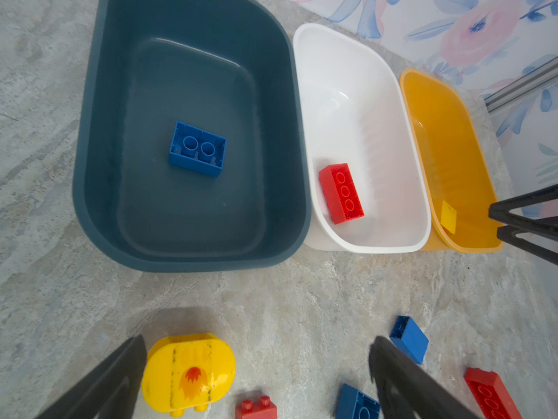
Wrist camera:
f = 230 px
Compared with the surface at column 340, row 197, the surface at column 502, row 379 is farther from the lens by 9.1 centimetres.
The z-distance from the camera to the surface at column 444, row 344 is 33.5 centimetres.
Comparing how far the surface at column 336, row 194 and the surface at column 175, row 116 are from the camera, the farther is the surface at column 336, row 194.
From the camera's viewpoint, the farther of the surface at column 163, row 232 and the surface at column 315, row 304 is the surface at column 315, row 304.
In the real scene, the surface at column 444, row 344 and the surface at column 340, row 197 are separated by 24.1 centimetres, point to point.
